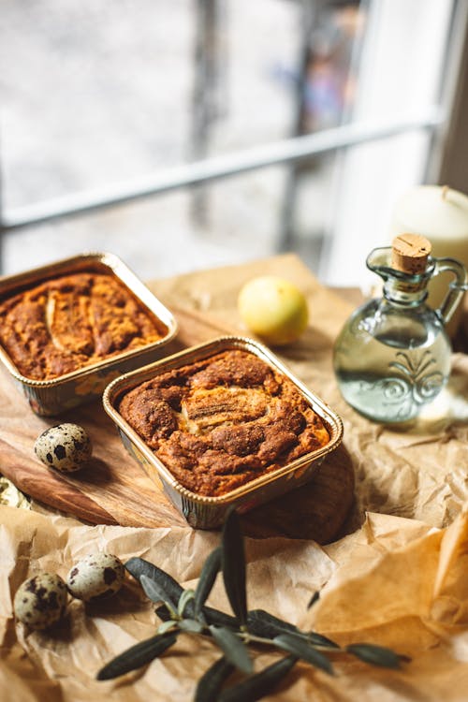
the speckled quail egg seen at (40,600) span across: 25 mm.
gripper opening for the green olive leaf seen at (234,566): 11 mm.
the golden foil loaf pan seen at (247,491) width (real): 117 mm.
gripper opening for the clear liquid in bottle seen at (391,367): 69 mm.
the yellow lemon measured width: 48 mm.
